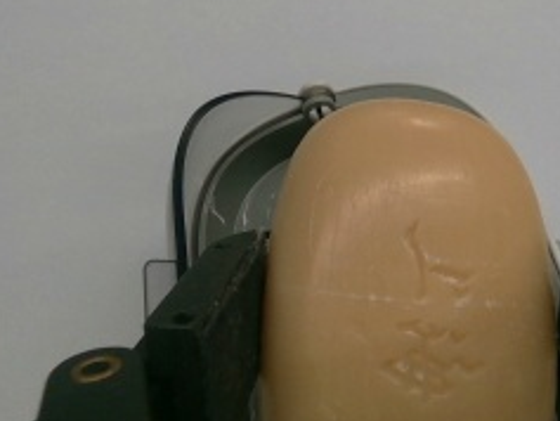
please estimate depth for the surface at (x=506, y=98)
20.3 cm

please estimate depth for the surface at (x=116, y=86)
21.2 cm

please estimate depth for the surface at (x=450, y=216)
7.7 cm

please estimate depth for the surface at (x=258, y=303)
8.7 cm

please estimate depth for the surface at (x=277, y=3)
23.4 cm

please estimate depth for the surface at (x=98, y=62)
21.8 cm

